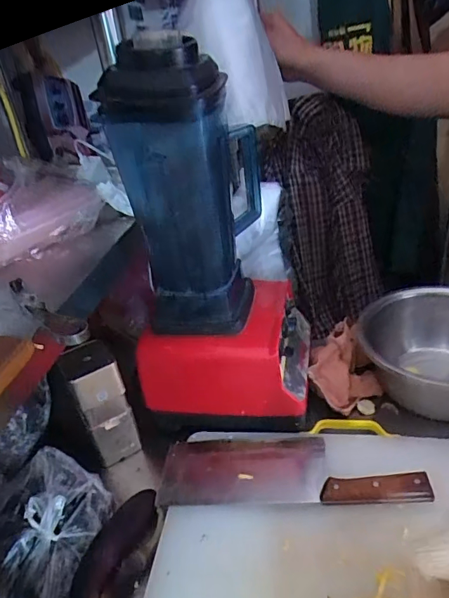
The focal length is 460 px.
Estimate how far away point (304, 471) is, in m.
0.552
